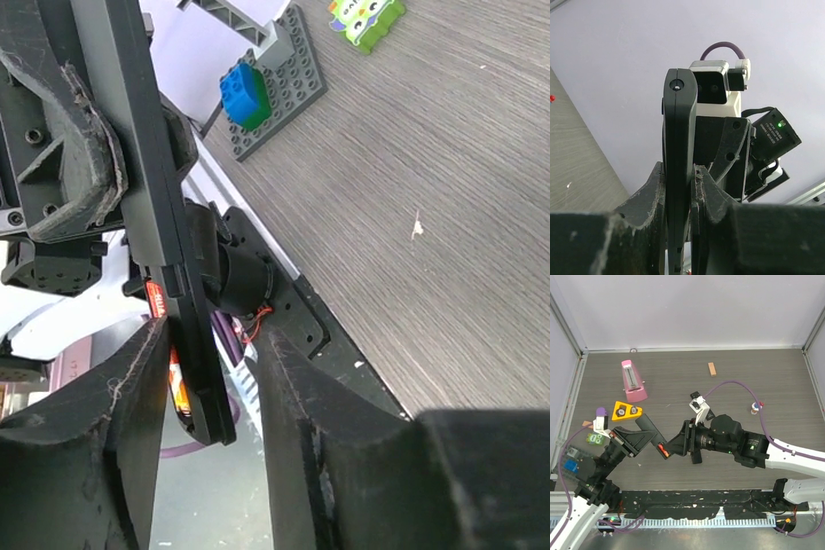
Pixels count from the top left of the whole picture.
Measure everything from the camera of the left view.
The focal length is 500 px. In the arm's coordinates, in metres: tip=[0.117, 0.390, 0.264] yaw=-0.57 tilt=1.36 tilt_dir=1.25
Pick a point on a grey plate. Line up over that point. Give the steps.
Grey plate: pixel (297, 69)
Going straight down, the gripper lands at: (526, 400)
Error right in the picture ≈ -0.139 m
Error up in the picture ≈ 0.345 m
Picture right, in the arm's axes = (cos(yaw), sin(yaw)) = (cos(-0.57), sin(-0.57)) = (0.842, -0.540)
Picture up, in the arm's axes = (-sin(yaw), cos(yaw)) = (0.540, 0.842)
Move = error right × picture right + error up × picture up = -0.139 × (0.842, -0.540) + 0.345 × (0.540, 0.842) = (0.069, 0.366) m
New position = tip + move = (0.117, 0.390) + (0.069, 0.366) = (0.186, 0.756) m
Distance to move = √(0.069² + 0.366²) = 0.372 m
Lined up to begin with (within 0.02 m)? 0.372 ≥ 0.02, so no
